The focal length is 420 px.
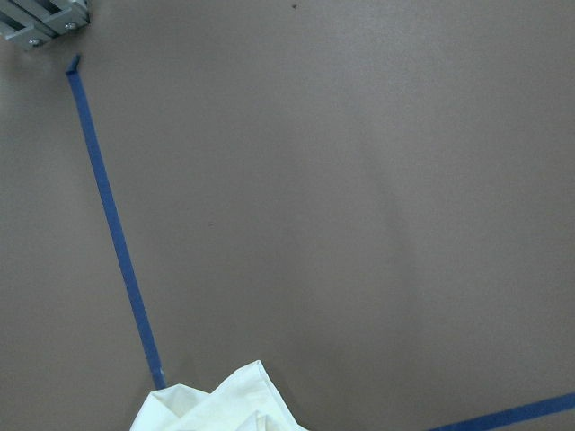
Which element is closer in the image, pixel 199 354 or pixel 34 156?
pixel 199 354

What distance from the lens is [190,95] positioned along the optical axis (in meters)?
0.323

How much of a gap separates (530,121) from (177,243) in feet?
0.876

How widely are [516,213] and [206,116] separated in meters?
0.234

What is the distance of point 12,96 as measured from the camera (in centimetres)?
34.8

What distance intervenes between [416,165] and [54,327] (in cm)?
30.6

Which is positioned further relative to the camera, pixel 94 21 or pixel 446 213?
pixel 94 21

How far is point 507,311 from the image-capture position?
279 millimetres

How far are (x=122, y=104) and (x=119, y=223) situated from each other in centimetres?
9.5

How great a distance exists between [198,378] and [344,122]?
0.219 metres

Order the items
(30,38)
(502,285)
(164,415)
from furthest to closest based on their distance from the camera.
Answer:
(30,38) → (164,415) → (502,285)

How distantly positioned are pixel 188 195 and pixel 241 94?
8.7cm

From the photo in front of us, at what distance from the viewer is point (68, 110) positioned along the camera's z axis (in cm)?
33.9

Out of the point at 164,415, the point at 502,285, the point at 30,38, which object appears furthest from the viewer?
the point at 30,38

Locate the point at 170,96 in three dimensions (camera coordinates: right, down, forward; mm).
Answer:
(-93, -92, 326)

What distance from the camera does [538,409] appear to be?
272 mm

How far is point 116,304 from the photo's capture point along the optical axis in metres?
0.323

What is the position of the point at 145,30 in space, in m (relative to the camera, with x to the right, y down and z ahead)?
(-0.114, -0.147, 0.332)

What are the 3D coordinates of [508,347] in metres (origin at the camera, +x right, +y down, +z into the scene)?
(0.147, 0.089, 0.277)

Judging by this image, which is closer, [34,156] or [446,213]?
[446,213]

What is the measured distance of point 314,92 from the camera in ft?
1.011

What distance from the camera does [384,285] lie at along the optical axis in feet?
0.959

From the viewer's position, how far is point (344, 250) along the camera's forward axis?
0.979 feet
